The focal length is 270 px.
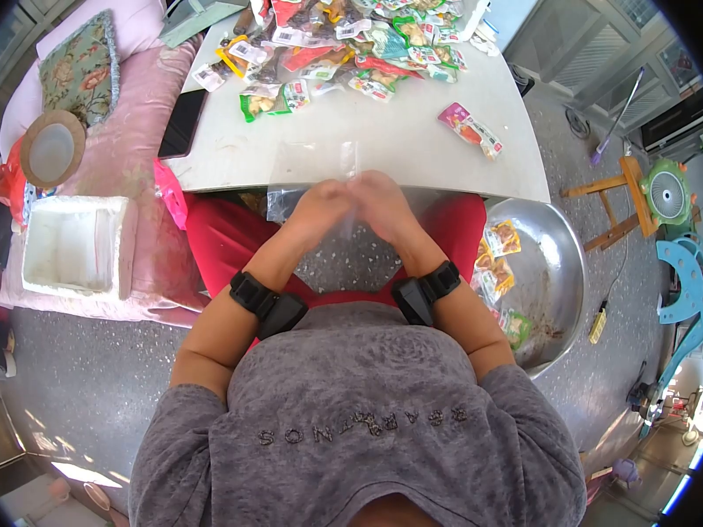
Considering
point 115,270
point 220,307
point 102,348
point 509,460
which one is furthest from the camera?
point 102,348

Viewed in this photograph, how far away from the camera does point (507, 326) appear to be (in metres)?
0.88

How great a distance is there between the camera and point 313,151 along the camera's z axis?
0.42 meters

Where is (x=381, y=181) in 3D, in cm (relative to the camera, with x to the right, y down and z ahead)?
(4.0, -10.7, 34.1)

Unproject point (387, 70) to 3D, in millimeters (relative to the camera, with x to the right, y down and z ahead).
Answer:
(74, -363, 409)

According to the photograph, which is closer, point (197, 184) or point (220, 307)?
point (220, 307)

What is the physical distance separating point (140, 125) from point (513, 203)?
4.013 feet

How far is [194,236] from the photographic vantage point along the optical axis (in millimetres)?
428

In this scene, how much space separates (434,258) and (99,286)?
62.2 cm

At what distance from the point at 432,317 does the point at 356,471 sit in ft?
0.75

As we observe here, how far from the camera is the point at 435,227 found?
43.9 centimetres

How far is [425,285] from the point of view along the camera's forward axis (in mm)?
337

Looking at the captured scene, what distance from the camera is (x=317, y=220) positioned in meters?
0.32

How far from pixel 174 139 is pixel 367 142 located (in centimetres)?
36.6

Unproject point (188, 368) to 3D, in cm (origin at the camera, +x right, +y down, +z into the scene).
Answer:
(-18.3, 12.0, 24.7)

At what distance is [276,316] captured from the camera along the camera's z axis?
30.0 cm

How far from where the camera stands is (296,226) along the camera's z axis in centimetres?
31.6

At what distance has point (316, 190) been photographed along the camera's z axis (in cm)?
33.0

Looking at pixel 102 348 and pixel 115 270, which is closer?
pixel 115 270

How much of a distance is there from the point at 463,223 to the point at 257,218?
1.339 ft

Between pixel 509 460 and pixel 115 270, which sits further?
pixel 115 270

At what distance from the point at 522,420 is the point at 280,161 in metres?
0.47

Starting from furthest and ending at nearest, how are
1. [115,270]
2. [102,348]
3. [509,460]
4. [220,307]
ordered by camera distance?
[102,348] → [115,270] → [220,307] → [509,460]
